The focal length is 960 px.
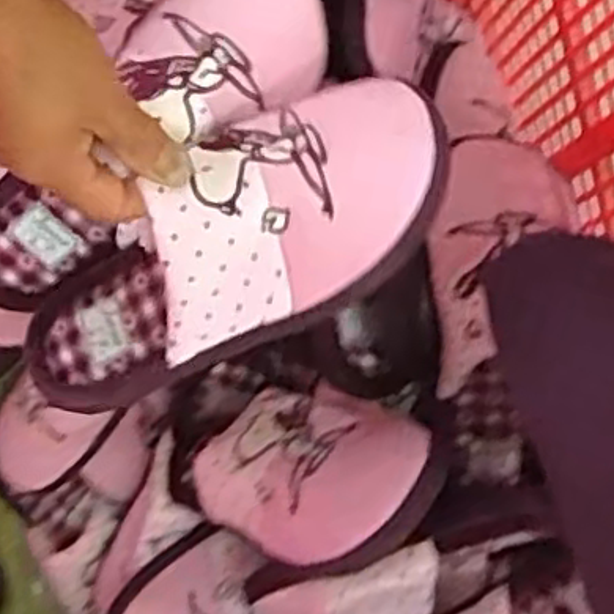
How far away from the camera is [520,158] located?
630mm

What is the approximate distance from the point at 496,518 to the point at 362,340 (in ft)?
0.485

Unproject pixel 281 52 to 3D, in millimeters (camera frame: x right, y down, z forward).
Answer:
(-13, -128, 479)

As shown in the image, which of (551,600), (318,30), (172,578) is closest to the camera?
(318,30)

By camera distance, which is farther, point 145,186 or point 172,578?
point 172,578

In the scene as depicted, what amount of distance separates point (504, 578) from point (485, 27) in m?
0.392

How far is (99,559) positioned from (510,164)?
16.92 inches

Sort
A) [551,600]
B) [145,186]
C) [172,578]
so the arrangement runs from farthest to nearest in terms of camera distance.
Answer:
1. [172,578]
2. [551,600]
3. [145,186]

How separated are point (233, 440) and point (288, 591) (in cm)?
9.9

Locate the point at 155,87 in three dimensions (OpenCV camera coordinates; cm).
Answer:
(-7.3, -10.6, 45.4)

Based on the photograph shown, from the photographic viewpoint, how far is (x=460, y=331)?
0.593 meters

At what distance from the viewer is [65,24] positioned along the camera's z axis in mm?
383

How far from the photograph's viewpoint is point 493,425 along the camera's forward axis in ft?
2.116

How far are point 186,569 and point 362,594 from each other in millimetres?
162

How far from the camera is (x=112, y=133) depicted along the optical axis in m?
0.413

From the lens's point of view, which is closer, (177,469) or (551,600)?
(551,600)

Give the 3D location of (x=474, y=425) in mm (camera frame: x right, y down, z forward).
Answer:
(105, 74, 642)

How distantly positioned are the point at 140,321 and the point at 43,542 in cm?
34.5

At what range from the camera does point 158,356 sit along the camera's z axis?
488 mm

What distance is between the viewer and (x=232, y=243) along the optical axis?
0.444m

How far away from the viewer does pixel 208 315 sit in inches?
18.16

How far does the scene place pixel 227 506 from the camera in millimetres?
610
